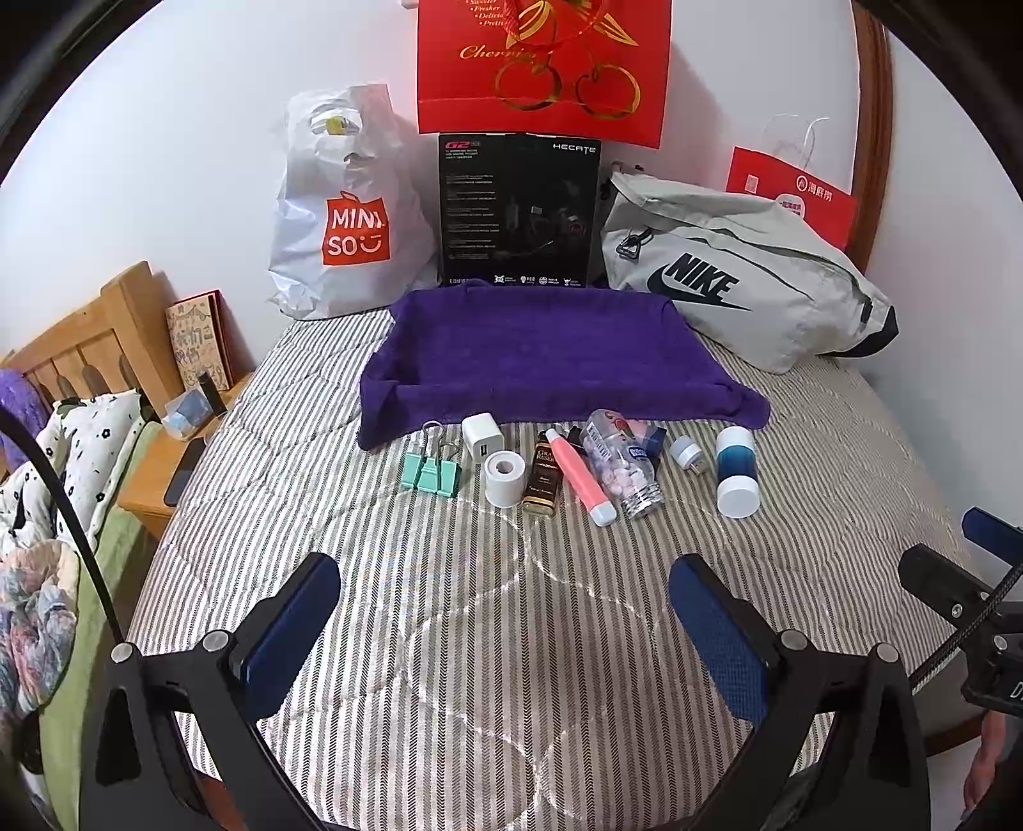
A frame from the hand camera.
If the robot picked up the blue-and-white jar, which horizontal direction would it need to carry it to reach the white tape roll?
left
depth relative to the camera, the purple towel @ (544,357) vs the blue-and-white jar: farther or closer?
farther
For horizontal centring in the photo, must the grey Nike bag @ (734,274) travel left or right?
left
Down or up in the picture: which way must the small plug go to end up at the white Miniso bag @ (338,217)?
up
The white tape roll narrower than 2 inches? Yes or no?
Yes
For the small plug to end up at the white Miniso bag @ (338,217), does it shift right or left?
left
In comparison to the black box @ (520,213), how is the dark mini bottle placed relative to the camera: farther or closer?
closer
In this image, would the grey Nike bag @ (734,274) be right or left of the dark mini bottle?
right
